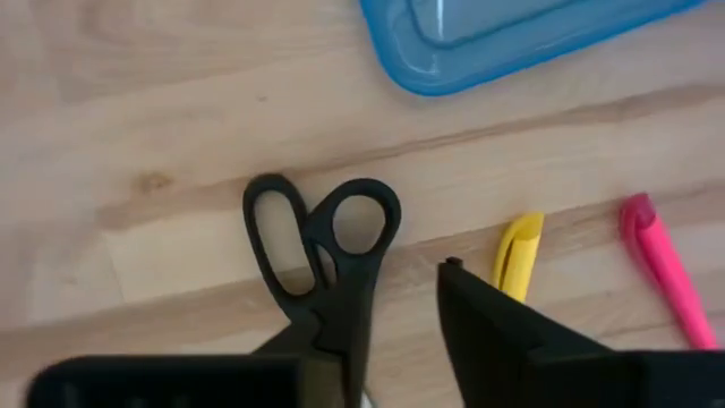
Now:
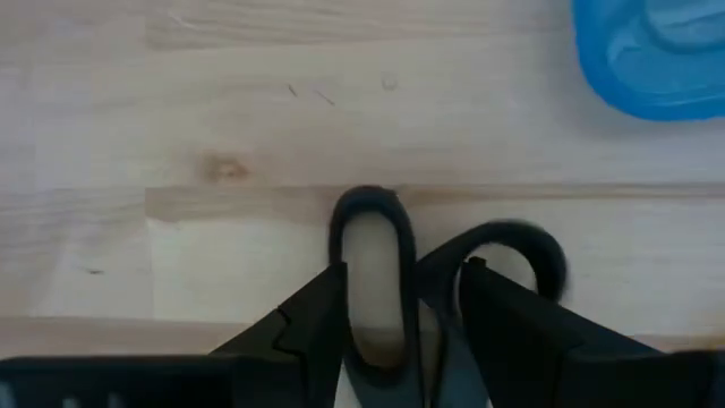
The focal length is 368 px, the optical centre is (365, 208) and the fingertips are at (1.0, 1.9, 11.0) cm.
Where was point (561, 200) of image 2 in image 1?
[389, 157]
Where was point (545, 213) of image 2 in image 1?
[381, 168]
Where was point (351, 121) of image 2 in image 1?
[240, 130]
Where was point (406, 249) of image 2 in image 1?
[299, 212]
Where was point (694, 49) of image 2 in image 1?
[447, 45]
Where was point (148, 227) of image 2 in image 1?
[105, 236]
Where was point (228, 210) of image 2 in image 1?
[164, 211]
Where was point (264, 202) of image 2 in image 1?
[190, 200]
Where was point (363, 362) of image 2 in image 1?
[288, 294]
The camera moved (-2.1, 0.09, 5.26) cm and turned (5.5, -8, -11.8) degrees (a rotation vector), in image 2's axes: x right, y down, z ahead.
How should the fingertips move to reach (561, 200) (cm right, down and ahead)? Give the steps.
Same point in image 1: (389, 157)
Lens distortion: small
Without the rotation = (389, 157) rotated by (-5.5, 8, 11.8) degrees = (447, 203)
Parallax in x = 447 − 561 = -114 px
Pixels from centre = 447 − 365 = 82 px
Depth = (focal length × move right − pixels from centre × move ahead) ÷ parallax = (368 × (-2.1) − 82 × 5.26) ÷ (-114) = (-772.8 − 431.32) ÷ (-114) = -1204.12 ÷ (-114) = 10.6 cm
Right of the camera = (x − centre x) × depth ÷ focal length = (561 − 365) × 10.6 ÷ 368 = 5.6 cm
Down from the camera = (y − centre y) × depth ÷ focal length = (200 − 208) × 10.6 ÷ 368 = -0.2 cm
From the fingertips = (right, down, depth) − fingertips = (5.6, -0.2, 10.6) − (1.0, 1.9, 11.0) = (4.6, -2.1, -0.4) cm
Would the fingertips close on that exact spot? no
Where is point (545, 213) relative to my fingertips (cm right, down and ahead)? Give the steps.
Same point in image 1: (381, 168)
Lens distortion: small
Without the rotation = (381, 168) rotated by (-5.5, 8, 11.8) degrees = (437, 212)
Parallax in x = 437 − 545 = -108 px
Pixels from centre = 437 − 365 = 72 px
Depth = (focal length × move right − pixels from centre × move ahead) ÷ parallax = (368 × (-2.1) − 72 × 5.26) ÷ (-108) = (-772.8 − 378.72) ÷ (-108) = -1151.52 ÷ (-108) = 10.7 cm
Right of the camera = (x − centre x) × depth ÷ focal length = (545 − 365) × 10.7 ÷ 368 = 5.2 cm
Down from the camera = (y − centre y) × depth ÷ focal length = (213 − 208) × 10.7 ÷ 368 = 0.1 cm
From the fingertips = (right, down, depth) − fingertips = (5.2, 0.1, 10.7) − (1.0, 1.9, 11.0) = (4.2, -1.8, -0.3) cm
Would the fingertips close on that exact spot? maybe
